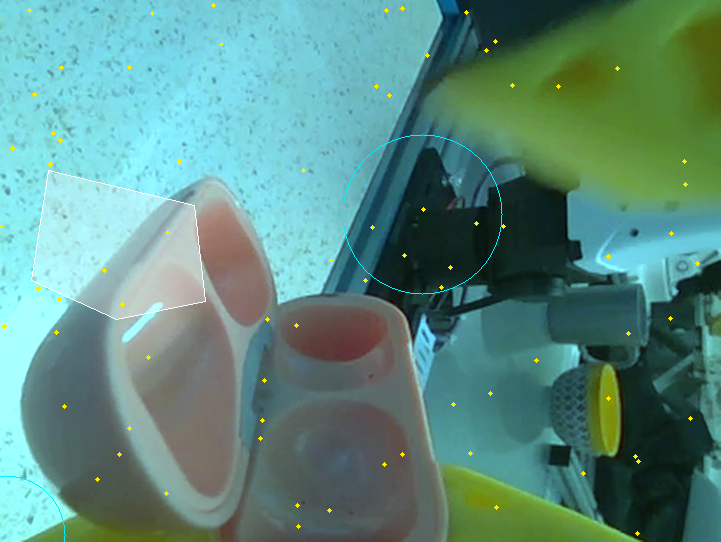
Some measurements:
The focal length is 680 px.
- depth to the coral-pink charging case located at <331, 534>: 0.061 metres
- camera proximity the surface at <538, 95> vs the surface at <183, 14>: The surface at <538, 95>
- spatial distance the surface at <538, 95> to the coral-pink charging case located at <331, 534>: 0.048 metres
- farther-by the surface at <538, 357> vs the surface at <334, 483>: 0.814 metres
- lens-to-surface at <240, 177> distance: 0.381 metres
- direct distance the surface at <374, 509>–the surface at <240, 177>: 0.333 metres
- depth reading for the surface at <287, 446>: 0.069 metres
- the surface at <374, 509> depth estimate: 0.064 metres
